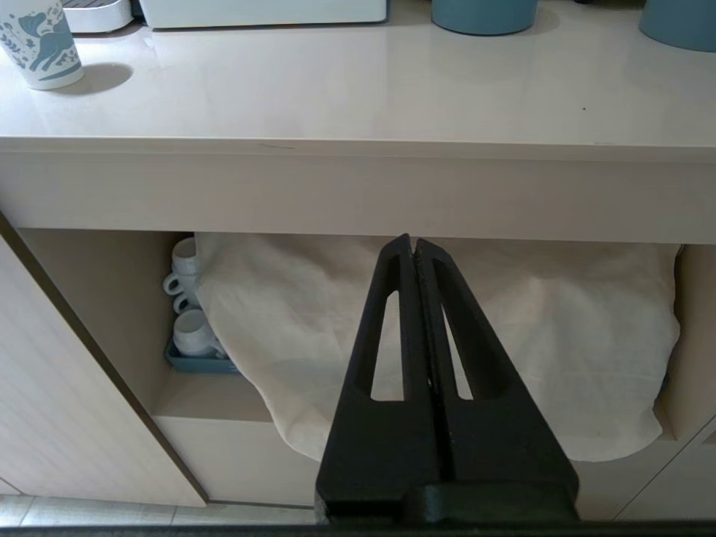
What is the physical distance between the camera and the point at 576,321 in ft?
2.159

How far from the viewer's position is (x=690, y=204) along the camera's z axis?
1.303ft

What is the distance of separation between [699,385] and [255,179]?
647 mm

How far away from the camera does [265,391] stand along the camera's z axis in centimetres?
72.6

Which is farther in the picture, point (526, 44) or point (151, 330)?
point (151, 330)

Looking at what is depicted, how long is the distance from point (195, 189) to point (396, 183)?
17.7cm

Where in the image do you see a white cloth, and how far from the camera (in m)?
[530, 324], 0.656 m

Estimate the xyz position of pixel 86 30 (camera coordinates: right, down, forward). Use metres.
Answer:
(-0.311, -0.273, 0.565)

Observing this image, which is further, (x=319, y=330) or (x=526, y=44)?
(x=319, y=330)

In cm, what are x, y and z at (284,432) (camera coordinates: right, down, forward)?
(-11.1, 24.9, 73.9)

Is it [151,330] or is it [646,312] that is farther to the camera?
[151,330]

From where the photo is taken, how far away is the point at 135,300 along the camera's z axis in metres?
0.718

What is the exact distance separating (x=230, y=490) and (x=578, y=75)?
3.052 ft

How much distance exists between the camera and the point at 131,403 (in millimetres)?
721

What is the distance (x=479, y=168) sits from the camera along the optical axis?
1.279 ft

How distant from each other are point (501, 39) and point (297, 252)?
0.392 m

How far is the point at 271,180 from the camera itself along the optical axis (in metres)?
0.418

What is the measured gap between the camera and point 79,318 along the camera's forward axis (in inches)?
23.69
